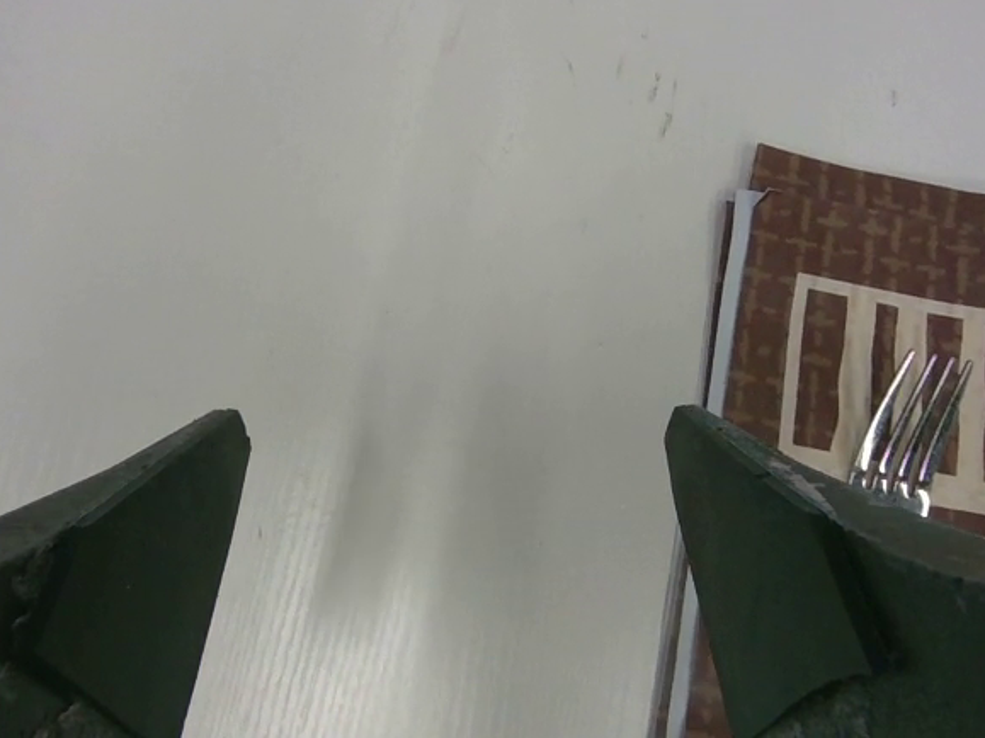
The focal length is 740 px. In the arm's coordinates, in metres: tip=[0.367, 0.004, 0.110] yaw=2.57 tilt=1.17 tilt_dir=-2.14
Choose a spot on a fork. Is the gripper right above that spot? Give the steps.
Fork: at (907, 436)
Spot straight below the gripper: (462, 472)
Offset right in the picture ≈ 0.150 m
Offset up in the picture ≈ 0.009 m
Picture right, in the arm's axes = (cos(yaw), sin(yaw)) = (cos(2.57), sin(2.57)) = (-0.841, 0.541)
Picture up, in the arm's axes = (-sin(yaw), cos(yaw)) = (-0.541, -0.841)
Move = offset right · picture right + offset up · picture up = 0.150 · (-0.841, 0.541) + 0.009 · (-0.541, -0.841) = (-0.131, 0.074) m
New position = tip + move = (0.367, 0.004) + (-0.131, 0.074) = (0.236, 0.078) m
Length of the move = √((-0.131)² + 0.074²) = 0.150 m
Lined up (within 0.02 m)? 0.150 ≥ 0.02, so no
